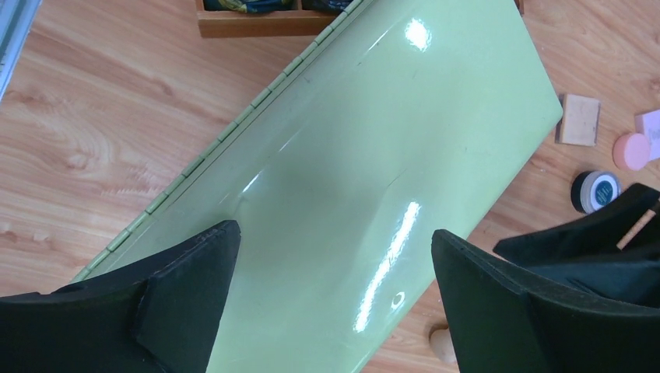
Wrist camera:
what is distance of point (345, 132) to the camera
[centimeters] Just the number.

16.9

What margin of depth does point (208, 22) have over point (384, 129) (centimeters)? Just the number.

11.3

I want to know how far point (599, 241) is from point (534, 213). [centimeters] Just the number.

21.6

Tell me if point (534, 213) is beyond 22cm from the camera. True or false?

true

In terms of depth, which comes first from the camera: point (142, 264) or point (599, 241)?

point (142, 264)

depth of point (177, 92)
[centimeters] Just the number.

32.0

